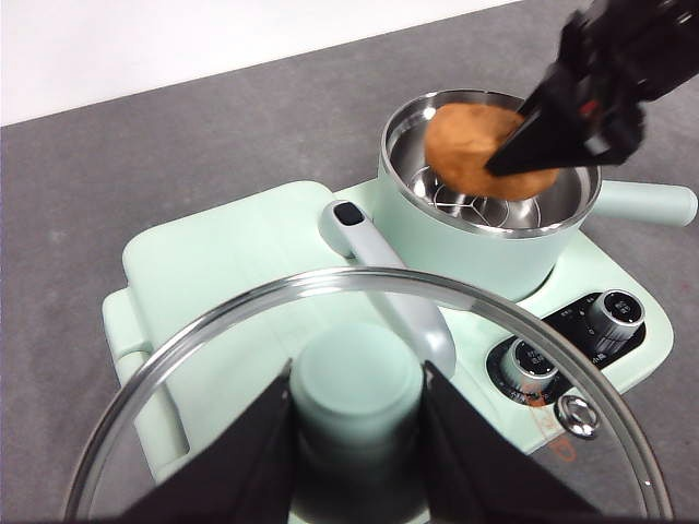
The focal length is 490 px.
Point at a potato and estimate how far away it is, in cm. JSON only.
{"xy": [471, 147], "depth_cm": 34.5}
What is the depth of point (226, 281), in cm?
34.2
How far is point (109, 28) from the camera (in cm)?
55.1
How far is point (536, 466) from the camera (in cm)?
7.6
